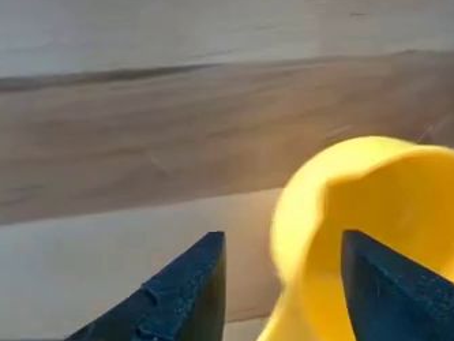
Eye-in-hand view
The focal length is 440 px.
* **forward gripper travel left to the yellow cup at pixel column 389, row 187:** 1.8 inches
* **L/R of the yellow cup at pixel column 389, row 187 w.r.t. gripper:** Right
